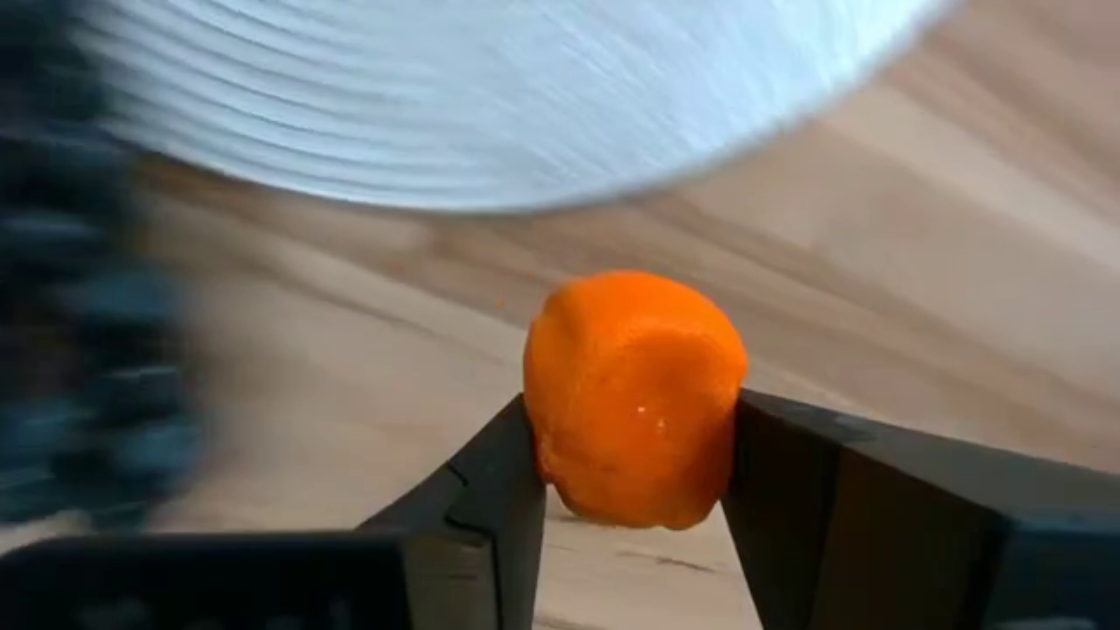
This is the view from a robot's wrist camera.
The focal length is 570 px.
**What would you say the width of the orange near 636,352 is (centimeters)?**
About 3.4 centimeters

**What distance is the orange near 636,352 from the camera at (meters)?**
About 0.085 meters

